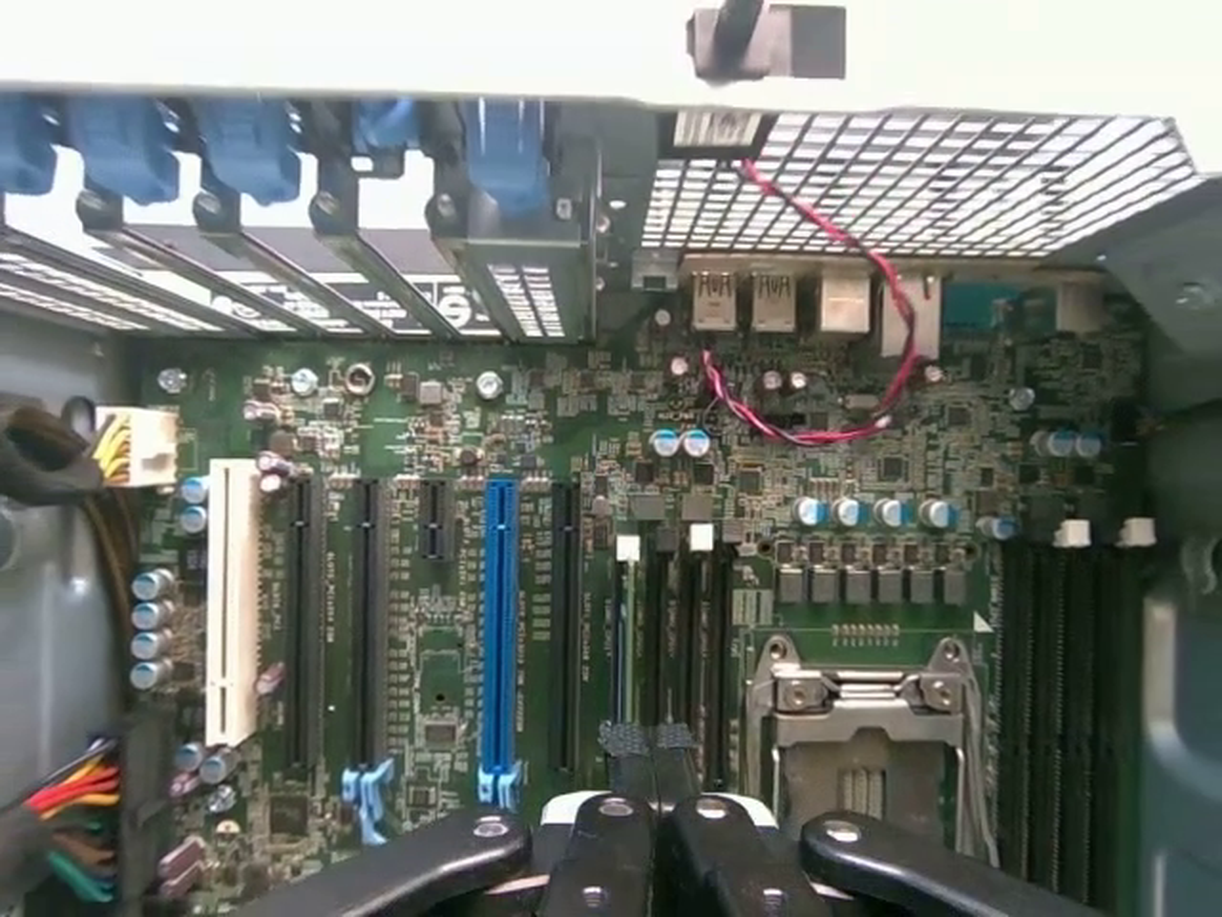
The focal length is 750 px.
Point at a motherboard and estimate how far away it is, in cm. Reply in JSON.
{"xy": [531, 545], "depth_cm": 24.0}
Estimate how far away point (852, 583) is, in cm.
23.7
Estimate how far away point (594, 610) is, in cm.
24.1
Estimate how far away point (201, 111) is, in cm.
11.6
